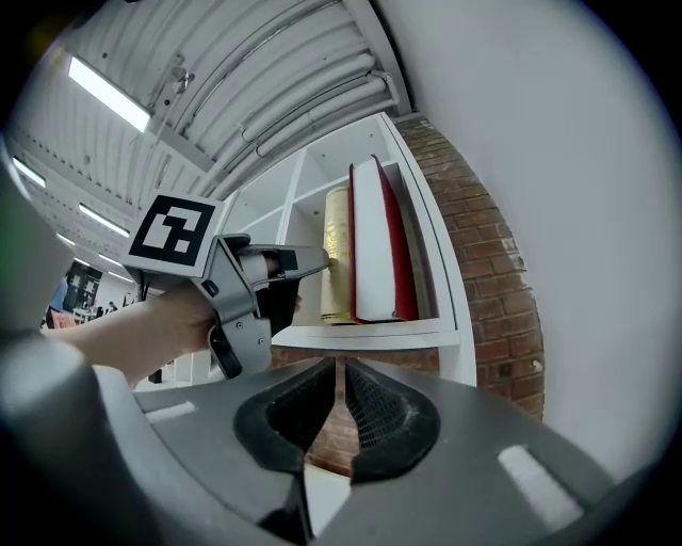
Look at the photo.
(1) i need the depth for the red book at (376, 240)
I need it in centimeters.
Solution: 19.0 centimeters or so.
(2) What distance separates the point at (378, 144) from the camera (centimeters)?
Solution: Estimated at 46.9 centimeters.
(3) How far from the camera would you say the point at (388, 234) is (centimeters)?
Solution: Roughly 18.6 centimeters.
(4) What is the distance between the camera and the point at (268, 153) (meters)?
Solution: 1.002 meters.
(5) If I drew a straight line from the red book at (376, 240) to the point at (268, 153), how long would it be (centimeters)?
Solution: Somewhere around 135.5 centimeters.
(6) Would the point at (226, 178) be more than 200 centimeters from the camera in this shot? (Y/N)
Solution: N.
